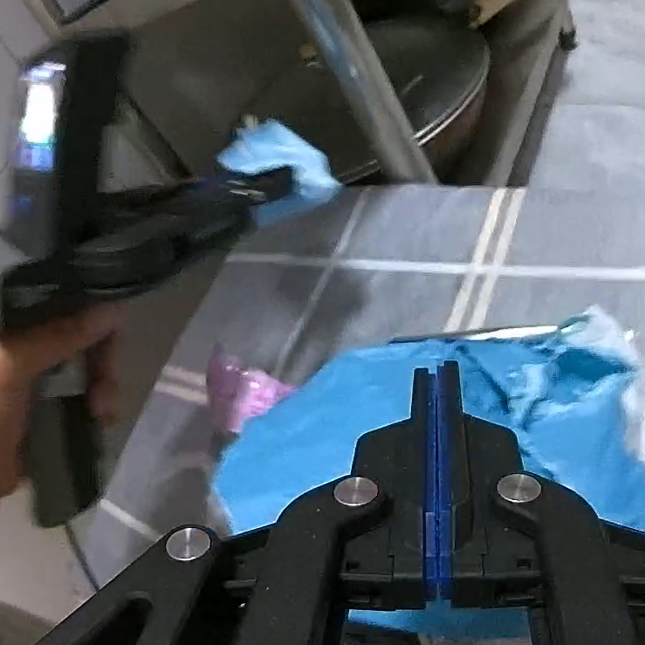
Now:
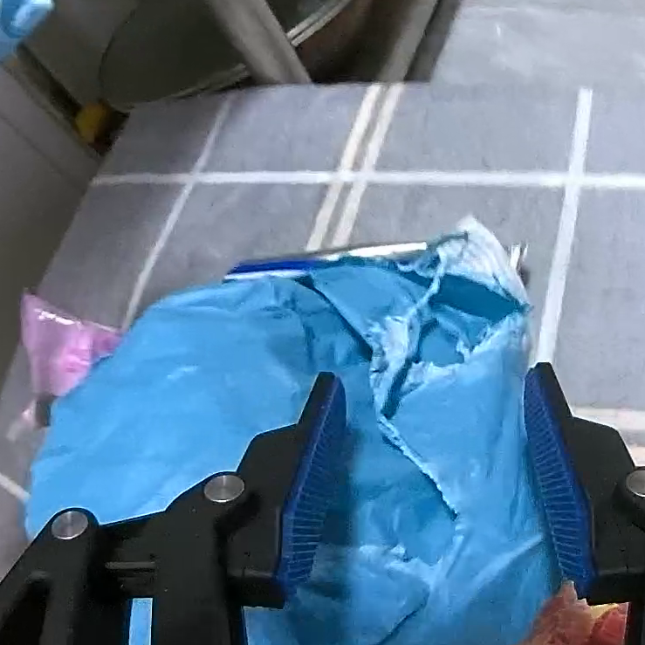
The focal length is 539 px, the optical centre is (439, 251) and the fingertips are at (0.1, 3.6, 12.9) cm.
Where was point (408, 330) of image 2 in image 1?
[539, 375]
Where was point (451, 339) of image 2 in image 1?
[571, 390]
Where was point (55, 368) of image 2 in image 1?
[239, 412]
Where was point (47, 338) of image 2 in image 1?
[234, 386]
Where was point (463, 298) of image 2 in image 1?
[583, 369]
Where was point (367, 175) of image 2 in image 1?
[498, 269]
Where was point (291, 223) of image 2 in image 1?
[430, 306]
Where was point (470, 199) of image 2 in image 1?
[587, 290]
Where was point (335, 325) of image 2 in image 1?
[484, 384]
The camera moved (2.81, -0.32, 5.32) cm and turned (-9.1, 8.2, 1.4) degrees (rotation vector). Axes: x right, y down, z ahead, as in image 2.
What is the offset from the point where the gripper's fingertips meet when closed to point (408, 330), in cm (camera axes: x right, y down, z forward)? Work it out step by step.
In image 1: (539, 375)
Lens distortion: too large to triangulate
Estimated depth ≈ 13.5 cm
Right of the camera = (x - centre x) * depth / focal length = (408 - 439) * 13.5 / 539 = -0.8 cm
Down from the camera = (y - centre y) * depth / focal length = (330 - 251) * 13.5 / 539 = 2.0 cm
Offset = (right, down, depth) - fingertips = (-0.8, 2.0, 13.5) - (0.1, 3.6, 12.9) = (-0.9, -1.6, 0.6) cm
Between the fingers? maybe
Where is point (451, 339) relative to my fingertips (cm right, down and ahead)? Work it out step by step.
In image 1: (571, 390)
Lens distortion: too large to triangulate
Estimated depth ≈ 13.9 cm
Right of the camera = (x - centre x) * depth / focal length = (451 - 439) * 13.9 / 539 = 0.3 cm
Down from the camera = (y - centre y) * depth / focal length = (339 - 251) * 13.9 / 539 = 2.3 cm
Offset = (right, down, depth) - fingertips = (0.3, 2.3, 13.9) - (0.1, 3.6, 12.9) = (0.2, -1.3, 1.0) cm
Between the fingers? maybe
